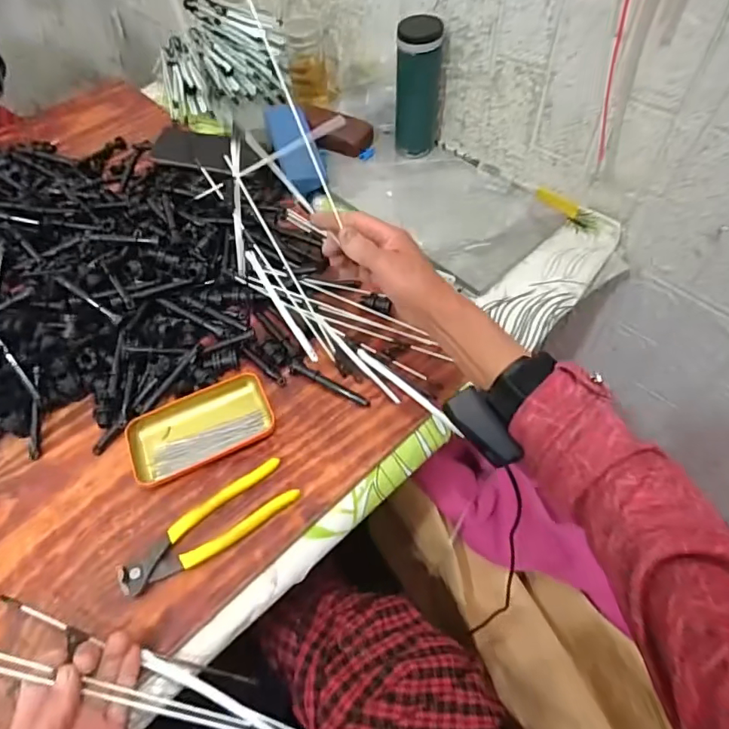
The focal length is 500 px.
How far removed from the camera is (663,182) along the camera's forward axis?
59.0 centimetres

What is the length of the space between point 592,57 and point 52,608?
781 mm

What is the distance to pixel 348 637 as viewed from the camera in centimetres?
58.9

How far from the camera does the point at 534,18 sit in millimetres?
569

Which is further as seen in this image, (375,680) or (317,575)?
(317,575)

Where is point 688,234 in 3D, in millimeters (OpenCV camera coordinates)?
(389, -161, 613)

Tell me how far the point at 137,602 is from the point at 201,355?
24.1 centimetres

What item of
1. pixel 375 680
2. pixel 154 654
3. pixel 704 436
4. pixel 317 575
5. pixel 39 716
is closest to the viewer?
pixel 39 716

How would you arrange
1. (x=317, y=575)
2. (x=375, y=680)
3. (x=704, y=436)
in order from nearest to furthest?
1. (x=375, y=680)
2. (x=317, y=575)
3. (x=704, y=436)

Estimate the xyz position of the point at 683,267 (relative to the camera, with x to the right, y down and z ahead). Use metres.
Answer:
(0.400, -0.126, 0.644)

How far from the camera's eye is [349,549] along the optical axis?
104.4 centimetres

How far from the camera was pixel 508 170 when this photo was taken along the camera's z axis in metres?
0.736

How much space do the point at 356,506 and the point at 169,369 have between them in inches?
9.82

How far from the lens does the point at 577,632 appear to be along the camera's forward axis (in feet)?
2.649

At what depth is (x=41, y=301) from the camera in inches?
23.16

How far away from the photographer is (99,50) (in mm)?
1684

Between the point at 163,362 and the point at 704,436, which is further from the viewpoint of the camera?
the point at 704,436

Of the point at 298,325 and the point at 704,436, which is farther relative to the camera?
the point at 704,436

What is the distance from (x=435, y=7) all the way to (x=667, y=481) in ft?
2.087

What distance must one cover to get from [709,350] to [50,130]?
3.774ft

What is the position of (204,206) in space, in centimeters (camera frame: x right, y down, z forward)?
(-22.4, -22.2, 66.5)

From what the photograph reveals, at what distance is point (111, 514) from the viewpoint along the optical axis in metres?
0.484

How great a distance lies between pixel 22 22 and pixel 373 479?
193.0 cm
